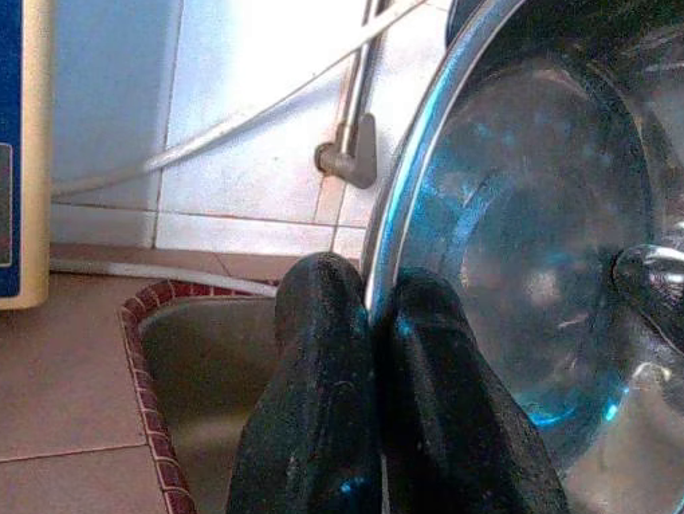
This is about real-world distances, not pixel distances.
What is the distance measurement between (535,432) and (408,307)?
0.025 meters

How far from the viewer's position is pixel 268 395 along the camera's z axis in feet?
0.218

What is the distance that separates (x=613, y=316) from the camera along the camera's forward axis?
17.4 cm

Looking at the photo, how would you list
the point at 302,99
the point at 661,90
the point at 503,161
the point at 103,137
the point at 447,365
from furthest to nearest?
the point at 302,99
the point at 103,137
the point at 661,90
the point at 503,161
the point at 447,365

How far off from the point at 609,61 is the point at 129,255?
1.373 ft

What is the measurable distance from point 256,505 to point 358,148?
464mm

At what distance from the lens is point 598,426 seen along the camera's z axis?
174mm

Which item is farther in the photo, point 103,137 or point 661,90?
point 103,137

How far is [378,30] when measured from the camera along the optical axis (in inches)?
18.70

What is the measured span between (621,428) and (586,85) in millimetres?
108

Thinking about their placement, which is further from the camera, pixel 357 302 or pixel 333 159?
pixel 333 159

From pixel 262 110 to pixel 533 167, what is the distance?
39.5 cm

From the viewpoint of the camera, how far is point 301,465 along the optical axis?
2.22 inches

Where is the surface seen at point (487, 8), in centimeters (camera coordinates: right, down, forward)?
(2.3, -3.9, 8.7)

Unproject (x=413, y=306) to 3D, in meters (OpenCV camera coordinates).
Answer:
(0.011, 0.008, 0.082)

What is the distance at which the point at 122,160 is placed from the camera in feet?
1.522

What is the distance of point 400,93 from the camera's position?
0.581 meters

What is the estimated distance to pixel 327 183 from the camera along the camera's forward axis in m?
0.578

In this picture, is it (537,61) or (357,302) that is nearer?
(357,302)

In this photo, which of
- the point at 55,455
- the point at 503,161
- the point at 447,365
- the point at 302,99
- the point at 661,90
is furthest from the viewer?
the point at 302,99

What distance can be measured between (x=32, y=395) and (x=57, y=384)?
0.58 inches

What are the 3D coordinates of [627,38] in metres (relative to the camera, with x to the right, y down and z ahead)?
(0.075, -0.058, 0.145)

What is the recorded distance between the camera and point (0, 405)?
26.5cm
